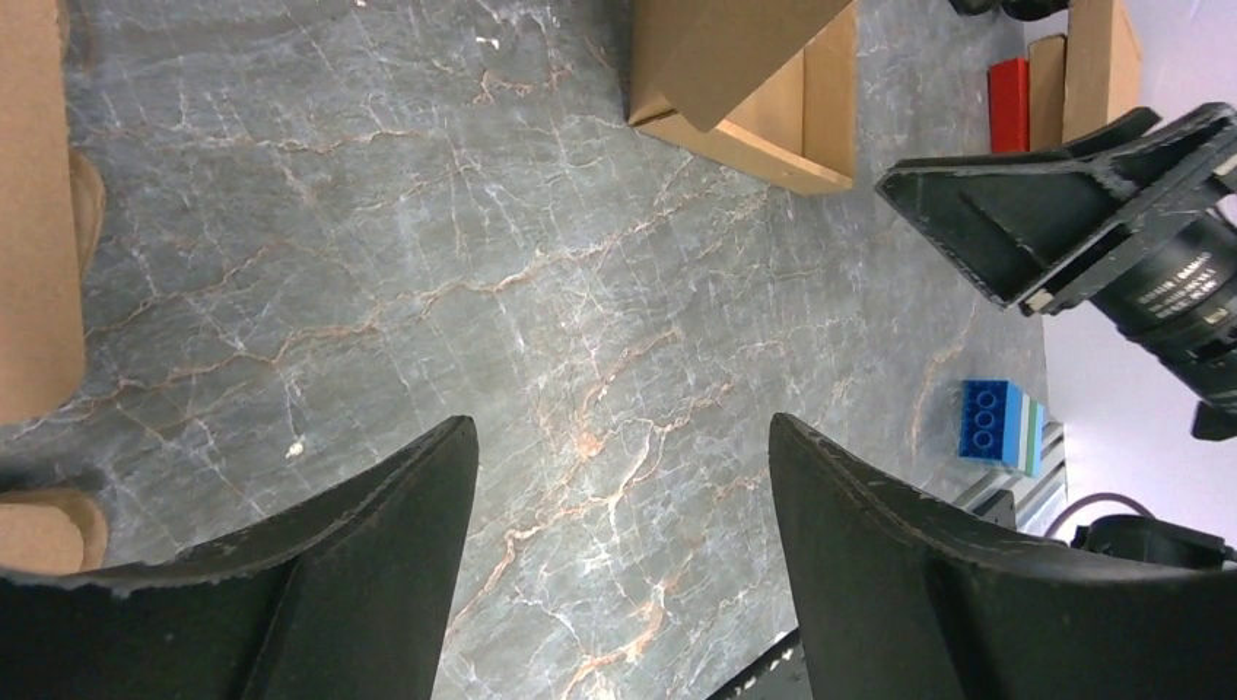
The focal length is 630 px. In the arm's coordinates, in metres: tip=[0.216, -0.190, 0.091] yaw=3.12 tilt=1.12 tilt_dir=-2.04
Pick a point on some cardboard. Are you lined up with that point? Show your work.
Cardboard: at (40, 288)
Where the gripper would land if lowered vertically: (456, 420)
Gap right in the image ≈ -0.104 m
Gap up in the image ≈ 0.029 m
Image right, in the arm's axes = (cos(yaw), sin(yaw)) = (cos(3.12), sin(3.12)) = (-1.000, 0.022)
Image up, in the arm's axes = (-sin(yaw), cos(yaw)) = (-0.022, -1.000)
Move = gap right × image right + gap up × image up = -0.104 × (-1.000, 0.022) + 0.029 × (-0.022, -1.000) = (0.103, -0.031) m
Goal = tip + move = (0.216, -0.190) + (0.103, -0.031) = (0.319, -0.221) m
Distance to move = √(0.103² + (-0.031)²) = 0.108 m
Lined up (within 0.02 m)? 0.108 ≥ 0.02, so no
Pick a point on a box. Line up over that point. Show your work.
Box: at (744, 91)
Where the gripper would land if lowered vertically: (456, 420)
Gap right in the image ≈ 0.080 m
Gap up in the image ≈ 0.116 m
Image right, in the arm's axes = (cos(yaw), sin(yaw)) = (cos(3.12), sin(3.12)) = (-1.000, 0.022)
Image up, in the arm's axes = (-sin(yaw), cos(yaw)) = (-0.022, -1.000)
Move = gap right × image right + gap up × image up = 0.080 × (-1.000, 0.022) + 0.116 × (-0.022, -1.000) = (-0.083, -0.114) m
Goal = tip + move = (0.216, -0.190) + (-0.083, -0.114) = (0.133, -0.304) m
Distance to move = √((-0.083)² + (-0.114)²) = 0.141 m
Lined up to begin with (within 0.02 m)? 0.141 ≥ 0.02, so no
